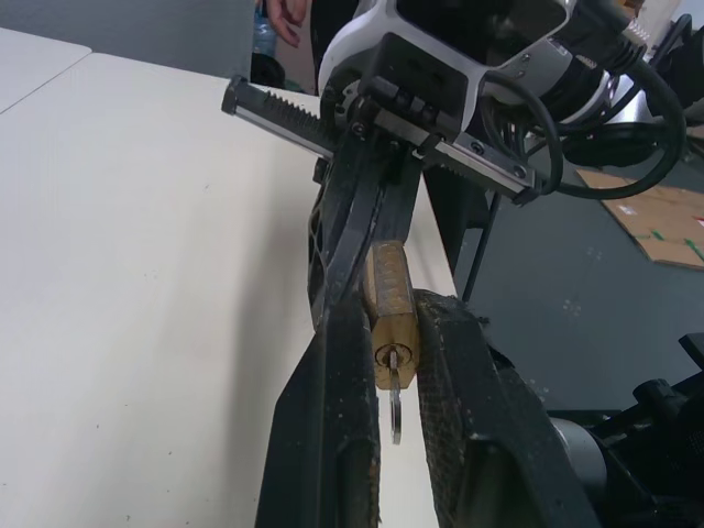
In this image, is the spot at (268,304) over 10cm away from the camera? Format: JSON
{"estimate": true}

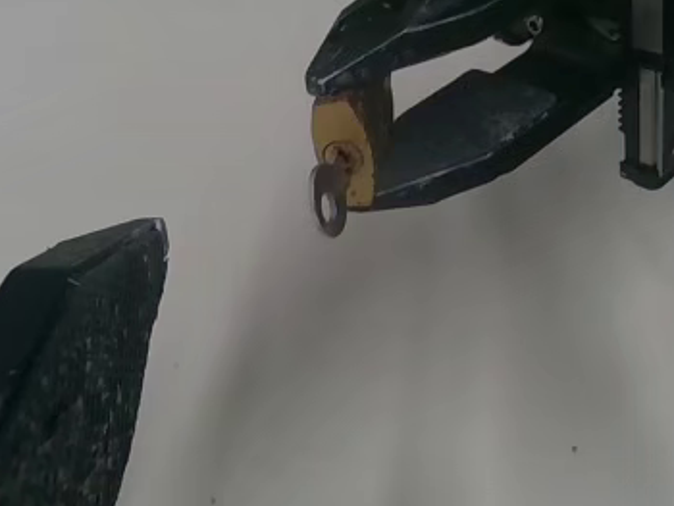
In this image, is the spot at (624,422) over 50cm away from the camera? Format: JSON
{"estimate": false}

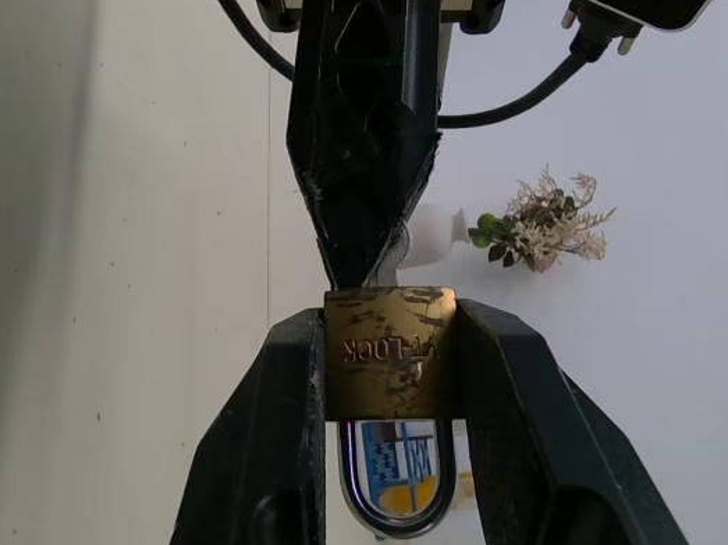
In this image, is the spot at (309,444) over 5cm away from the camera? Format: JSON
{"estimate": true}

